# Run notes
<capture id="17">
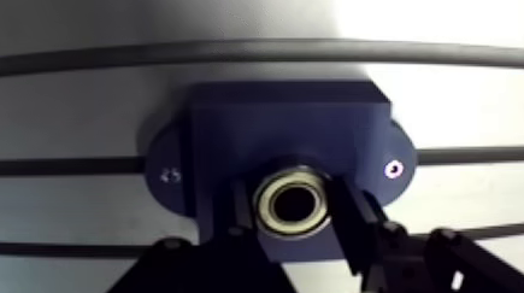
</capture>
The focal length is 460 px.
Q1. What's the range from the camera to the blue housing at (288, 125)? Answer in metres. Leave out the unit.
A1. 0.171

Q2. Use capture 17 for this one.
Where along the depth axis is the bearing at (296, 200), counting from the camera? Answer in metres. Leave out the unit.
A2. 0.180

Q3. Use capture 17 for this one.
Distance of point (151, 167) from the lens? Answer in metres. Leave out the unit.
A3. 0.189

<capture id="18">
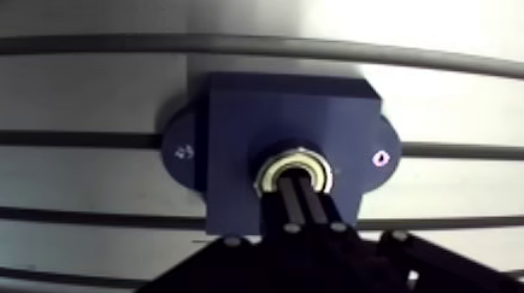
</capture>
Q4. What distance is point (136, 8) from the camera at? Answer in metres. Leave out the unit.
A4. 0.192

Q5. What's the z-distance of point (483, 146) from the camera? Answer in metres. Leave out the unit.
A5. 0.249

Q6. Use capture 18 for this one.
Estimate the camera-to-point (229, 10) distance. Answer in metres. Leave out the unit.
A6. 0.196

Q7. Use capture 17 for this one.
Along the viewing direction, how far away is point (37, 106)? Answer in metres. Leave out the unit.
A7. 0.182

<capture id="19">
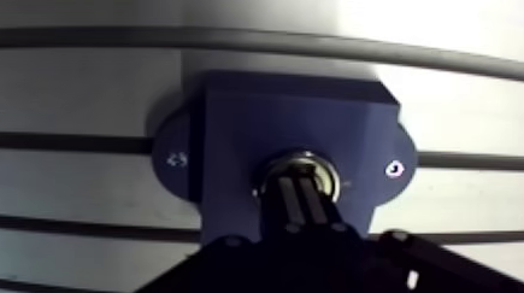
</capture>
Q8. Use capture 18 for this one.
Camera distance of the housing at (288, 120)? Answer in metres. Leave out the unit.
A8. 0.199

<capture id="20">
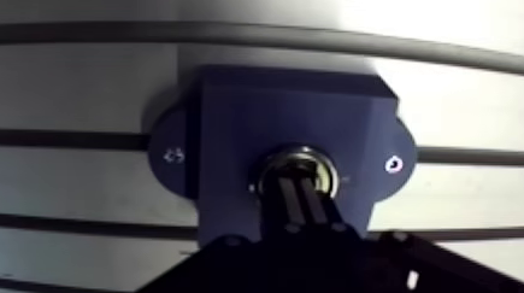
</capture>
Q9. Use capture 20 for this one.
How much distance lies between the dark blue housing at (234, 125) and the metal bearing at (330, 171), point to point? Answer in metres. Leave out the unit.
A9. 0.041

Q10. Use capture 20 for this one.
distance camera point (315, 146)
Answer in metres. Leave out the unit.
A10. 0.177

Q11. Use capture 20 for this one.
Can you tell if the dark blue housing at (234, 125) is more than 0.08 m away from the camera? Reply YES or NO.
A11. YES.

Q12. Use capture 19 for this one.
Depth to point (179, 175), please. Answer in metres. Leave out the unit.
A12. 0.196

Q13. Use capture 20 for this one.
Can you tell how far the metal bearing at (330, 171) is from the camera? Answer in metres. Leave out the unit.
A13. 0.177

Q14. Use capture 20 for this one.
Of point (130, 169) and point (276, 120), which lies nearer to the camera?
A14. point (276, 120)

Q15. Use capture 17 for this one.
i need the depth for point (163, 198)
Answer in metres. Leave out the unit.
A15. 0.195

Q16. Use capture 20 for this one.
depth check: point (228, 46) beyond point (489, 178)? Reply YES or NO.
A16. NO.

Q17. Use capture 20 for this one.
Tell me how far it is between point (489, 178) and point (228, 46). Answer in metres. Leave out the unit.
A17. 0.152

